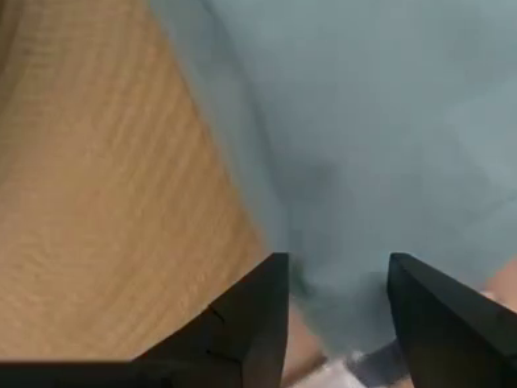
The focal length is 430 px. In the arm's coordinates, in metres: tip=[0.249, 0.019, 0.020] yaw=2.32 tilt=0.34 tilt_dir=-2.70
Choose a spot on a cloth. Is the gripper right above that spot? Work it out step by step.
Cloth: at (451, 99)
Spot straight below the gripper: (329, 258)
Error right in the picture ≈ 0.039 m
Error up in the picture ≈ 0.048 m
Picture right, in the arm's axes = (cos(yaw), sin(yaw)) = (cos(2.32), sin(2.32)) = (-0.681, 0.732)
Picture up, in the arm's axes = (-sin(yaw), cos(yaw)) = (-0.732, -0.681)
Move = error right × picture right + error up × picture up = 0.039 × (-0.681, 0.732) + 0.048 × (-0.732, -0.681) = (-0.062, -0.004) m
Target = tip + move = (0.249, 0.019) + (-0.062, -0.004) = (0.187, 0.015) m
Distance to move = √((-0.062)² + (-0.004)²) = 0.062 m
Lined up (within 0.02 m)? 0.062 ≥ 0.02, so no
